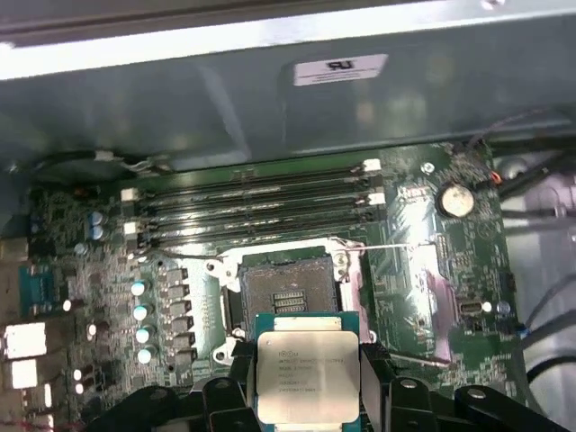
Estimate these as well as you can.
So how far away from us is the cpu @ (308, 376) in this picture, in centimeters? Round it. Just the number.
14
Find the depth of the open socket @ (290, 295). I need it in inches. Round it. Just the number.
9
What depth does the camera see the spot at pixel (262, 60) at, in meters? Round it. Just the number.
0.11
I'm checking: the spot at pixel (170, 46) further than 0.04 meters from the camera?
Yes.
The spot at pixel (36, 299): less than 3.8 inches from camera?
No.
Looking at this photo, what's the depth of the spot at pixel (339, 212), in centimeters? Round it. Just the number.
23
